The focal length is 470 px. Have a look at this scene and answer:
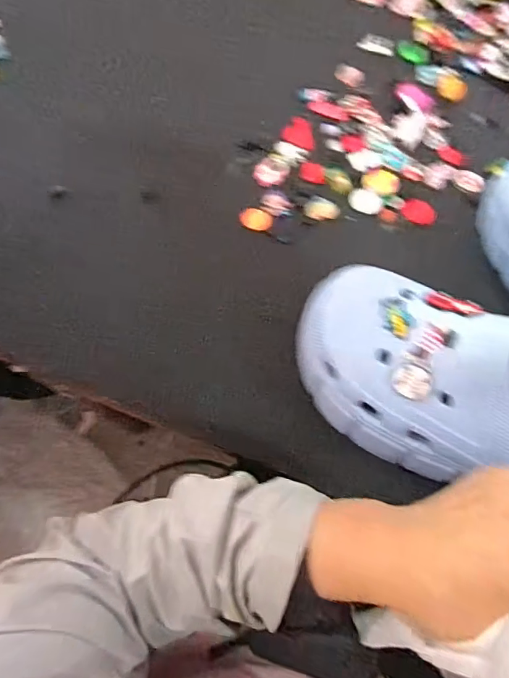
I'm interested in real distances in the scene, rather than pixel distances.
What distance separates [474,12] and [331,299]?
1.385ft

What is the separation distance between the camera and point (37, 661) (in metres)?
0.217

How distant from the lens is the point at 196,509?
10.80 inches

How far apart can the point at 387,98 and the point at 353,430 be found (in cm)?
35.8

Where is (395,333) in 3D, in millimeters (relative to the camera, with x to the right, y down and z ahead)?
(93, -3, 309)

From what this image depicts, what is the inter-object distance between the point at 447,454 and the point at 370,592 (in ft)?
0.392

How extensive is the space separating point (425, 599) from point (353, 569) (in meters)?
0.034

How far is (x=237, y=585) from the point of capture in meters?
0.249

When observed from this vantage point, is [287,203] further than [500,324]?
Yes

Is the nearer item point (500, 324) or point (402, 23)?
point (500, 324)

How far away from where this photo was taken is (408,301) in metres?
0.316

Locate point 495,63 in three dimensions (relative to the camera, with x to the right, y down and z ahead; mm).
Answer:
(255, -292, 496)

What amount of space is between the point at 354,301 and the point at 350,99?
0.925ft

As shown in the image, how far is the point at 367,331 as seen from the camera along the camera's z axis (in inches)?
12.48

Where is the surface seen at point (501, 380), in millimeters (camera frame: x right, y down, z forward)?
(145, 24, 274)

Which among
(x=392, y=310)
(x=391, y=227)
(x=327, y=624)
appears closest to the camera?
(x=327, y=624)

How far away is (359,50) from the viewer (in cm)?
52.2

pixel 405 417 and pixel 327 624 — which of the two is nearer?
pixel 327 624

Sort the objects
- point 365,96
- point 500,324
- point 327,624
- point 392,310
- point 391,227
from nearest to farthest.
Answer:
point 327,624 → point 500,324 → point 392,310 → point 391,227 → point 365,96

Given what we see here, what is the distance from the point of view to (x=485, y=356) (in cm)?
27.7

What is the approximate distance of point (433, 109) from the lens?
1.598 ft

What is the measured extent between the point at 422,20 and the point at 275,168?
0.259m

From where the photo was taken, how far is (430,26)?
518 millimetres
